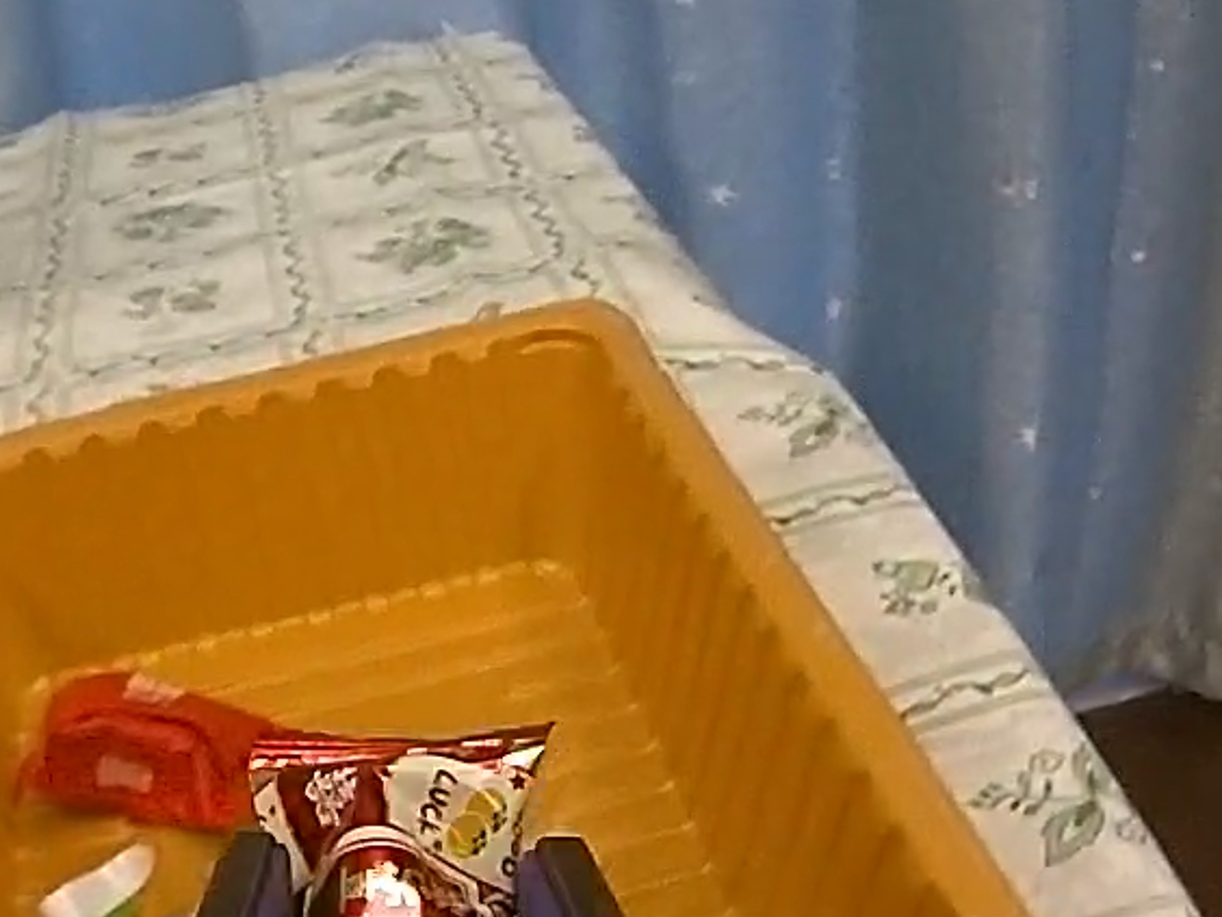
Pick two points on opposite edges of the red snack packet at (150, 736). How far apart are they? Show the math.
Real span ≈ 3.5 cm
Edges: (126, 816), (167, 681)
Span in the image = √((167 − 126)² + (816 − 681)²) = 141 px
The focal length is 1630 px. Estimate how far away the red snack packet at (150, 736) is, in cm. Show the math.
Distance = focal length × real span ÷ span in the image = 1630 × 3.5 ÷ 141 = 40.5 cm
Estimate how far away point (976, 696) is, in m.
0.377
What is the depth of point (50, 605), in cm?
43.9
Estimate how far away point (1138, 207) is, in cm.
108.4
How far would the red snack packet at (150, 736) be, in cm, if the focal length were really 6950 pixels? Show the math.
Distance = focal length × real span ÷ span in the image = 6950 × 3.5 ÷ 141 = 172.5 cm
